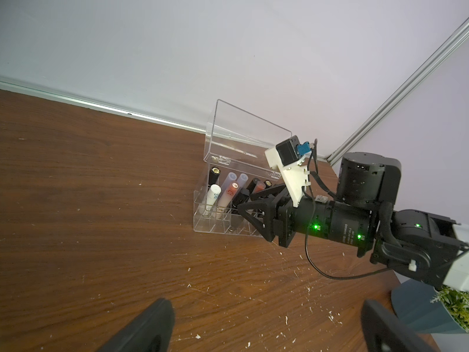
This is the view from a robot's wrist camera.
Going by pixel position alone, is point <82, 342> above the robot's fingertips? no
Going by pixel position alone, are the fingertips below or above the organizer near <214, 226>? below
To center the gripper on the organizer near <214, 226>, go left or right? left
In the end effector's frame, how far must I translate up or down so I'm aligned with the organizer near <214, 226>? down: 14.1 cm
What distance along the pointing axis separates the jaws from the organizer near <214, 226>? about 25.0 cm
